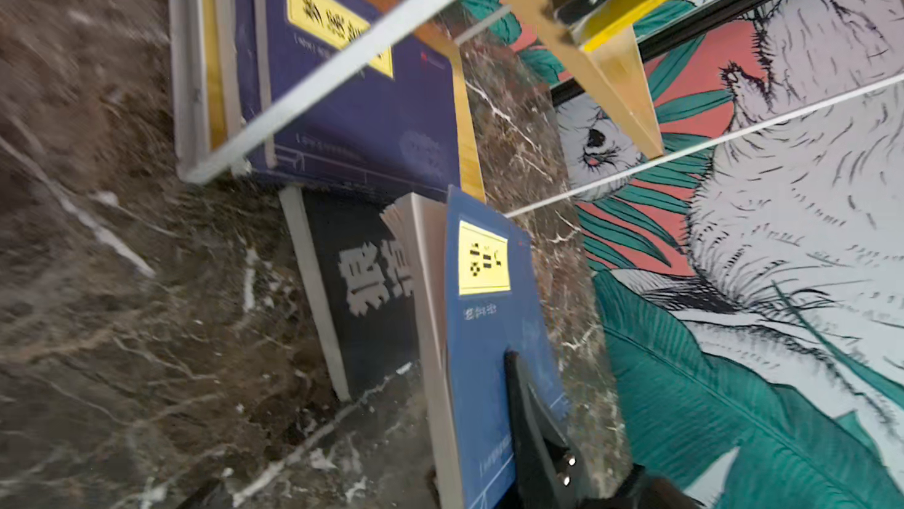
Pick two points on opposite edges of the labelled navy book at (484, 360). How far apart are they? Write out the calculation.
Actual size ~ 13.6 cm
Opposite edges: (450, 188), (510, 486)
Size in the image = sqrt((510 - 450)**2 + (486 - 188)**2) = 304 px
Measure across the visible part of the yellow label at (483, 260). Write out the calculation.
Actual size ~ 3.1 cm
Opposite edges: (483, 230), (484, 293)
Size in the image = sqrt((484 - 483)**2 + (293 - 230)**2) = 63 px
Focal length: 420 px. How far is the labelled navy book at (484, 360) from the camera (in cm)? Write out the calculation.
Distance = focal length * actual size / size in the image = 420 * 13.6 / 304 = 18.8 cm
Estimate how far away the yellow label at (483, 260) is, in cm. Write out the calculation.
Distance = focal length * actual size / size in the image = 420 * 3.1 / 63 = 20.7 cm
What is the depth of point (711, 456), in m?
0.732
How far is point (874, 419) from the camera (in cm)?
60.9
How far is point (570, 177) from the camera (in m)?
0.903
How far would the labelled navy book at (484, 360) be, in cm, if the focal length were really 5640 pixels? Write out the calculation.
Distance = focal length * actual size / size in the image = 5640 * 13.6 / 304 = 252.3 cm
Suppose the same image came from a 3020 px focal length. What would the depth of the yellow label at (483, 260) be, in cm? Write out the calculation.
Distance = focal length * actual size / size in the image = 3020 * 3.1 / 63 = 148.6 cm
